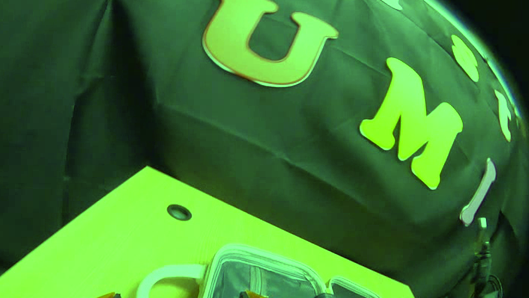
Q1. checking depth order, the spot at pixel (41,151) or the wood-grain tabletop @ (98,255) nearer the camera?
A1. the wood-grain tabletop @ (98,255)

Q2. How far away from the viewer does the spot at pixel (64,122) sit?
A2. about 40.3 cm

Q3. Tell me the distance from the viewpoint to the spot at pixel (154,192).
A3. about 42.3 cm

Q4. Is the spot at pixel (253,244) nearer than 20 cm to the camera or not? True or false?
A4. false

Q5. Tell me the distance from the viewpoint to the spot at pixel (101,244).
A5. about 21.6 cm

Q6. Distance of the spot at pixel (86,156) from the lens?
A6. about 48.0 cm

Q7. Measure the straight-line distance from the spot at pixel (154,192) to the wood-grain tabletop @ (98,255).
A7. about 23.0 cm

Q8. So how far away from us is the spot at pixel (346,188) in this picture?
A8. about 57.5 cm

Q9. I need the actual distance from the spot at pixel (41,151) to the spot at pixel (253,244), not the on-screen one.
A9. about 53.8 cm

